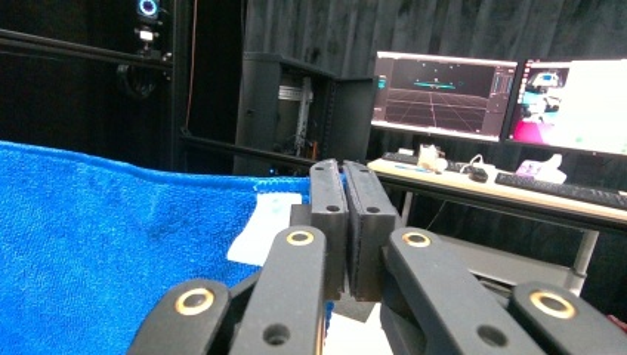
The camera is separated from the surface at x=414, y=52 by 1.9 m.
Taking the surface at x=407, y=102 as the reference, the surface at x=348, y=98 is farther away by 0.3 m.
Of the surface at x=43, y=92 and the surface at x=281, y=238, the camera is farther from the surface at x=43, y=92.
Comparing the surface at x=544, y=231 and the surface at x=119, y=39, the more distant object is the surface at x=544, y=231.
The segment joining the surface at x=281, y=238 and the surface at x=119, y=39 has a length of 1.5 m.
